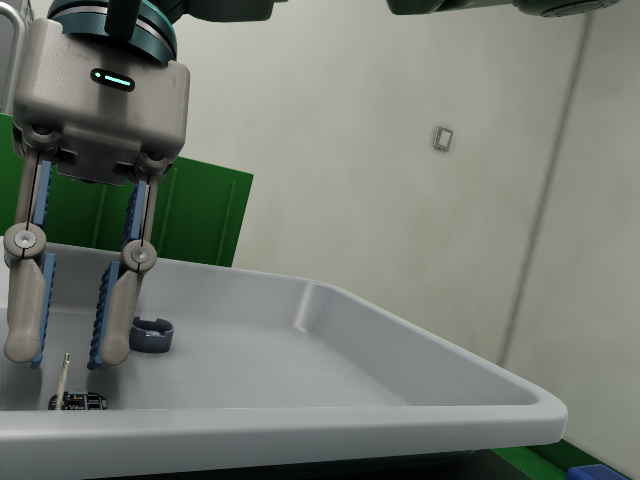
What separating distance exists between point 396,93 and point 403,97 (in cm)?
3.6

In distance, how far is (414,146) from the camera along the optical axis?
1938 mm

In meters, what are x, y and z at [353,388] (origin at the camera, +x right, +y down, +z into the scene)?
(0.020, 0.090, 0.293)

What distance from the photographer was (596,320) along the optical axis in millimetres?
2029

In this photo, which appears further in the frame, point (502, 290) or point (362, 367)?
point (502, 290)

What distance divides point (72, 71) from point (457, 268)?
2086 mm

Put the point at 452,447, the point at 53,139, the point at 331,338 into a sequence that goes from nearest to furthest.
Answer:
the point at 452,447 → the point at 53,139 → the point at 331,338

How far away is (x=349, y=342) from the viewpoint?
351 millimetres

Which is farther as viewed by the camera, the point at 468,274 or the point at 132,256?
the point at 468,274

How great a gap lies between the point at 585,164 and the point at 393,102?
39.02 inches

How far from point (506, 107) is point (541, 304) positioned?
3.019 ft

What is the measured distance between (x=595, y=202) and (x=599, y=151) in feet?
0.755

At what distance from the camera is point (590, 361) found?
2023 mm

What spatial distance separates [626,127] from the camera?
2.051m

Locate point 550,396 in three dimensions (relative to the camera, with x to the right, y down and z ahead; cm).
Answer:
(11.1, 7.6, 23.3)

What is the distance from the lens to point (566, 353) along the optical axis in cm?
211.8

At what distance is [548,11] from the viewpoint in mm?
364

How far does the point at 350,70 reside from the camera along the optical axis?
174.9cm

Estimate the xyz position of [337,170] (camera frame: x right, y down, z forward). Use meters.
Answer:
(0.065, -0.258, 1.791)

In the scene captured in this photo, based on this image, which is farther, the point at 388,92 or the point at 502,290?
the point at 502,290

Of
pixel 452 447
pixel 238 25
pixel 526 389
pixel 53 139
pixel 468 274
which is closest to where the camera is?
pixel 452 447

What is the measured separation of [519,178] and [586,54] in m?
0.667

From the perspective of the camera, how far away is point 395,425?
0.162 metres
